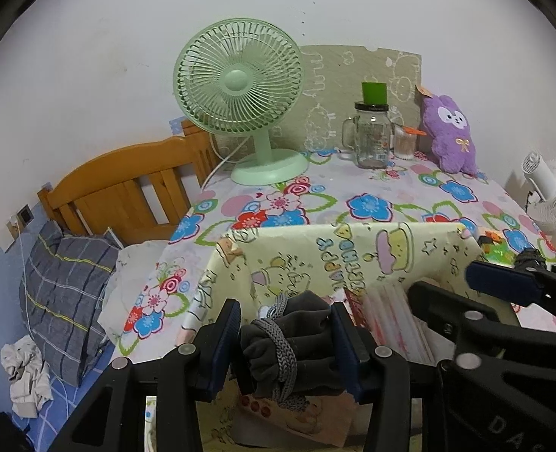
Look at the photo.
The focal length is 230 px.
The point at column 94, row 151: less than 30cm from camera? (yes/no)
No.
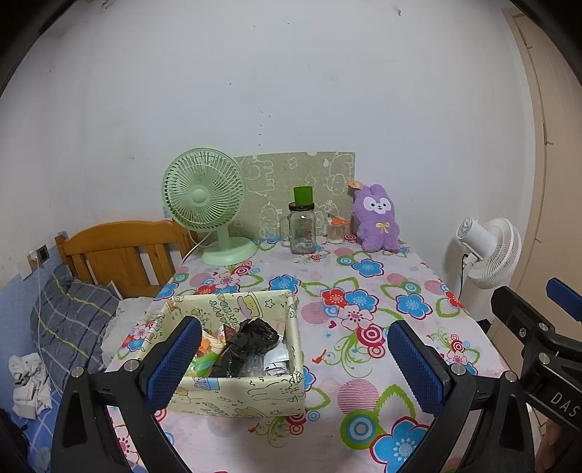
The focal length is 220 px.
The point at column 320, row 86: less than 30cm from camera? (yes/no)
No.
